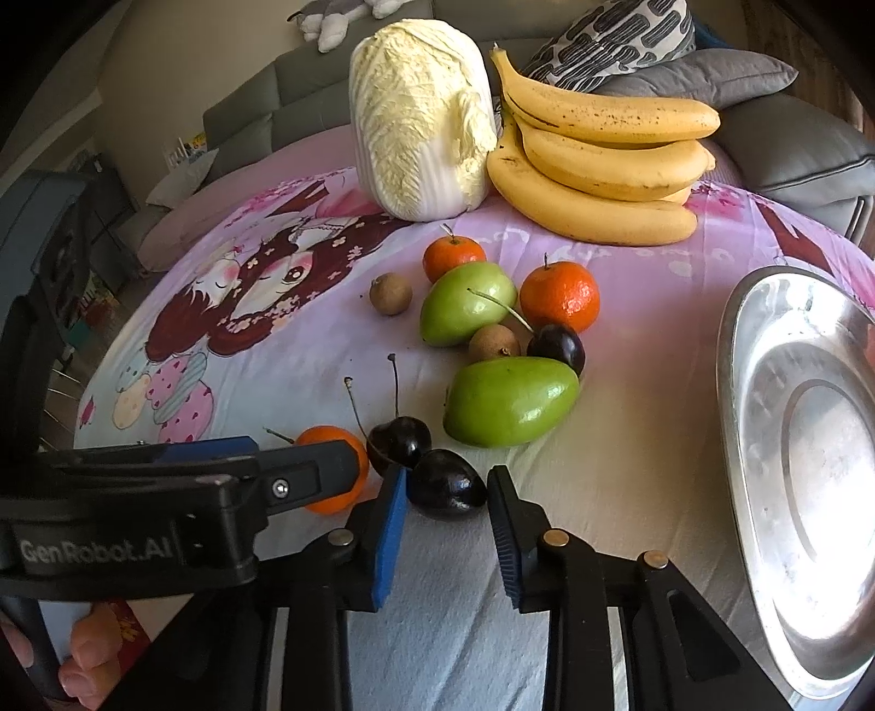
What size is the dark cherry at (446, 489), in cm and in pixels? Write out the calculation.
Physical span ≈ 2.7 cm
Endpoints: (418, 462), (472, 515)
Apparent span = sqrt((472 - 418)^2 + (515 - 462)^2) = 76 px
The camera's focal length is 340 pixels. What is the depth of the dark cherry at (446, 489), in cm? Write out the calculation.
Depth = focal length * physical span / apparent span = 340 * 2.7 / 76 = 12.1 cm
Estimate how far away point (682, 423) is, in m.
0.122
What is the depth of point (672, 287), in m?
0.164
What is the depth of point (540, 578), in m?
0.069
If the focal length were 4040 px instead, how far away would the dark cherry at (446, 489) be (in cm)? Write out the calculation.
Depth = focal length * physical span / apparent span = 4040 * 2.7 / 76 = 143.5 cm
